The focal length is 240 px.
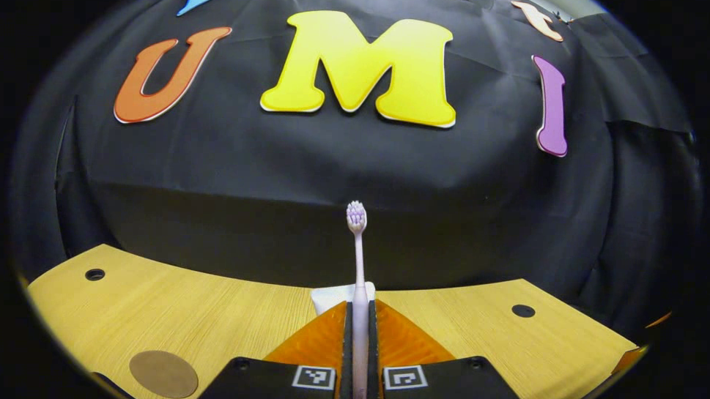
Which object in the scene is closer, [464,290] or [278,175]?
[278,175]

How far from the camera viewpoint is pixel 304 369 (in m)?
0.061

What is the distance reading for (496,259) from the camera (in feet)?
1.588

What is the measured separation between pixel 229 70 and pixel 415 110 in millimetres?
388

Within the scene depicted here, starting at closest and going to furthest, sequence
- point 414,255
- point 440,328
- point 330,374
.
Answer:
point 330,374
point 440,328
point 414,255

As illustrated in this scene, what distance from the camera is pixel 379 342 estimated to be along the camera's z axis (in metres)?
0.090

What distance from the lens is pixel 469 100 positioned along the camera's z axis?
1.326ft

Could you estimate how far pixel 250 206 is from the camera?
1.295ft

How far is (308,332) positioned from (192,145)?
0.438 metres

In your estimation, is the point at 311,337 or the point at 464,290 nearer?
the point at 311,337

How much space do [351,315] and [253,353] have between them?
0.239m

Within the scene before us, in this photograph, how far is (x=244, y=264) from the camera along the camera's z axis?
1.371 feet

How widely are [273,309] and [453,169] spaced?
44.2 cm

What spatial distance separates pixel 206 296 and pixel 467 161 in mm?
575

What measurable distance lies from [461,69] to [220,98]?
49.9cm

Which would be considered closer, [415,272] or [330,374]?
[330,374]

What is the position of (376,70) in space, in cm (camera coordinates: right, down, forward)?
(3.7, -28.2, 38.7)

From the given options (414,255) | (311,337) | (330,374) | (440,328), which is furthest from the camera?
(414,255)

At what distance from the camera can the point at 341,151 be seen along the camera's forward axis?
1.334 ft

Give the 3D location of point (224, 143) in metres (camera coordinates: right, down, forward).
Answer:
(-0.241, -0.119, 0.374)

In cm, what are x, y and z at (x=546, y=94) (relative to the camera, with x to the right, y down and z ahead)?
(46.9, -31.2, 38.0)

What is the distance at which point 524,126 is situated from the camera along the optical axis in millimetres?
407

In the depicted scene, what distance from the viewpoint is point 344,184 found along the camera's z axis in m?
0.414
